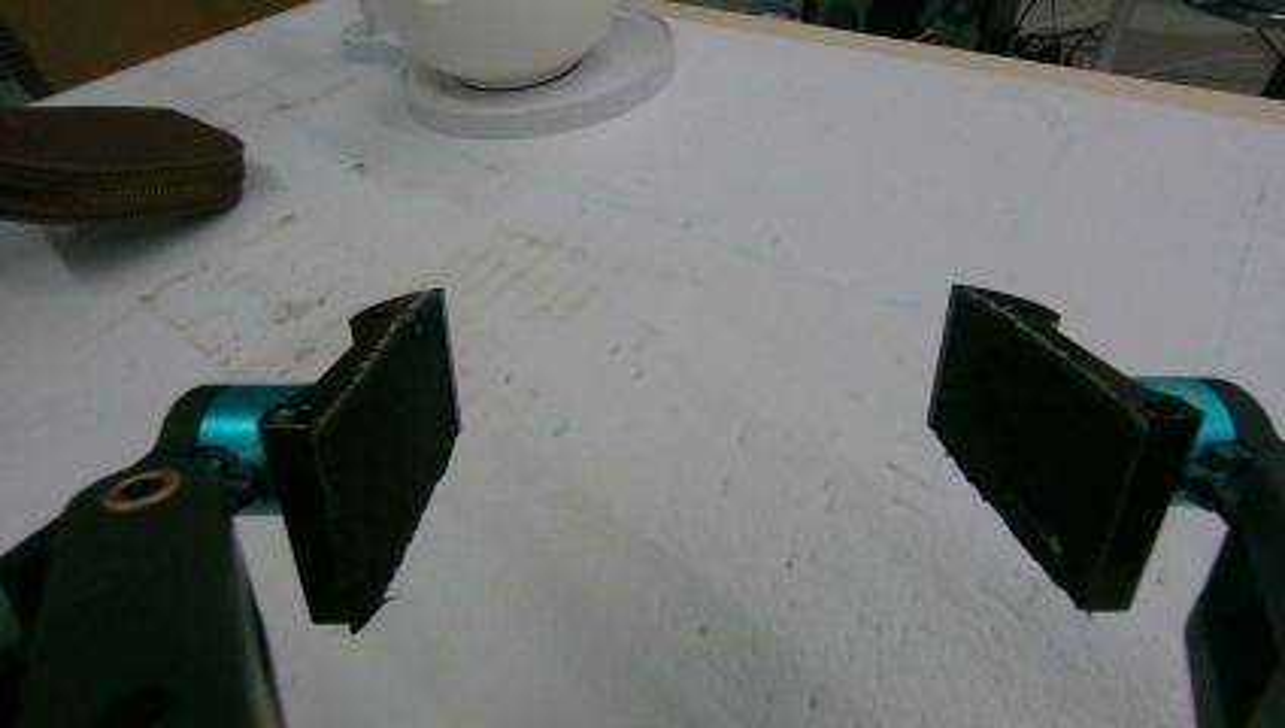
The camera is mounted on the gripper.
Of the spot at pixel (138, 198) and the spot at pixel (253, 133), the spot at pixel (253, 133) is lower.
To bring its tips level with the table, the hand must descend 7.2 cm.
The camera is 15.7 cm above the table.
